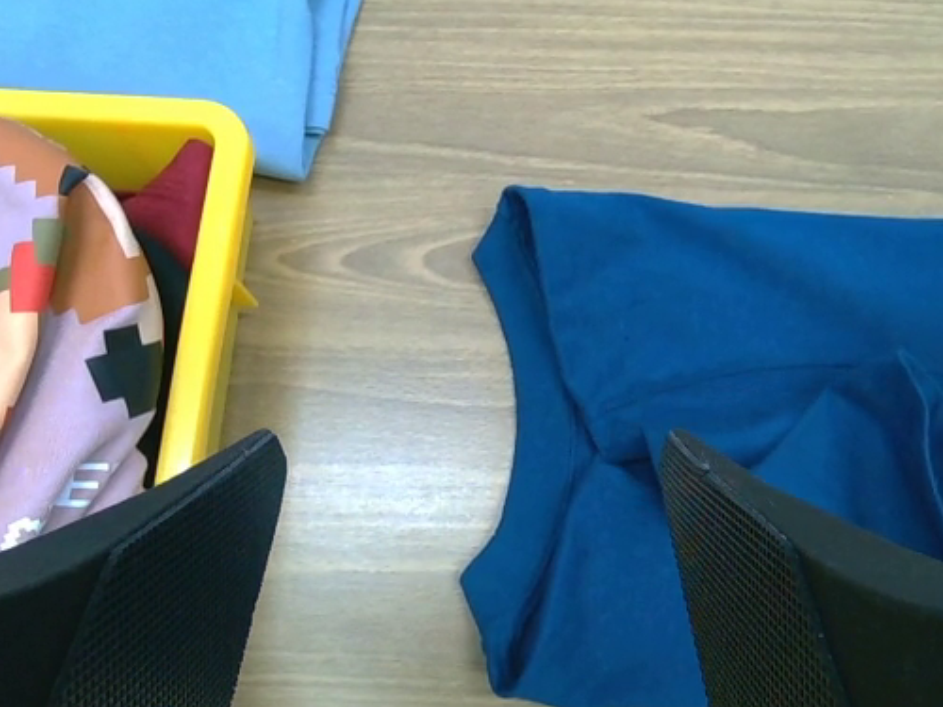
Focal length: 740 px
For the fingers to line up with the navy t-shirt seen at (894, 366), the hand should shift 17 centimetres to the right.
Along the tool axis, the navy t-shirt sits beyond the tool tip by 11 centimetres.
